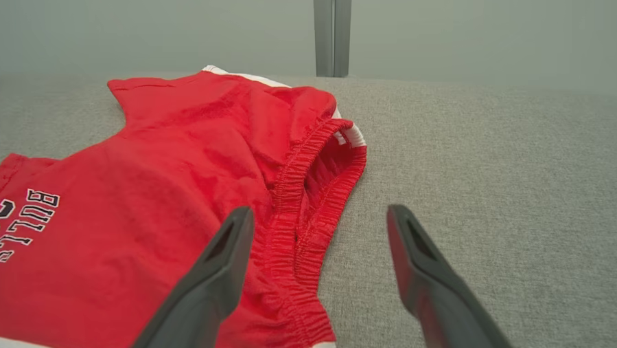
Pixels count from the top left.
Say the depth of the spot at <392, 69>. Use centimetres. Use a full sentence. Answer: The depth of the spot at <392, 69> is 67.0 centimeters.
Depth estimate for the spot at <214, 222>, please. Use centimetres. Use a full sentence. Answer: In this image, the depth of the spot at <214, 222> is roughly 18.7 centimeters.
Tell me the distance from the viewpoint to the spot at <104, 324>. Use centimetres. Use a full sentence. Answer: In camera coordinates, the spot at <104, 324> has a depth of 16.3 centimeters.
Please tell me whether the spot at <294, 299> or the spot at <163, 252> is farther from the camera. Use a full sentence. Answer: Of the pair the spot at <294, 299> and the spot at <163, 252>, the one farther out is the spot at <163, 252>.
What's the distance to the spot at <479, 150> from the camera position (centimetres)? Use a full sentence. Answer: The camera's distance to the spot at <479, 150> comes out to 27.1 centimeters.
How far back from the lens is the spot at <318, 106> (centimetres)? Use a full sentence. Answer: The estimated depth of the spot at <318, 106> from the camera is 24.9 centimeters.
